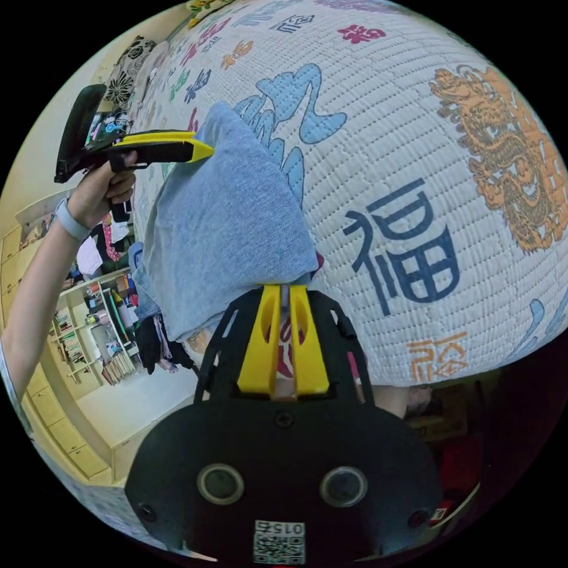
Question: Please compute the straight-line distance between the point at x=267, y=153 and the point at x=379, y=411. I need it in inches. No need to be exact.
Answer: 8

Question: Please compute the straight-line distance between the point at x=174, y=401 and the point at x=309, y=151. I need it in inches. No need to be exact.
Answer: 128

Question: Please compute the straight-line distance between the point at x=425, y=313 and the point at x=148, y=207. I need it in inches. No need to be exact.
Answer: 26

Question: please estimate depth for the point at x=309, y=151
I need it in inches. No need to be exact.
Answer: 4

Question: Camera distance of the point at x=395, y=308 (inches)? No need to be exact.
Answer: 5

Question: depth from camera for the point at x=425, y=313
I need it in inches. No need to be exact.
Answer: 4

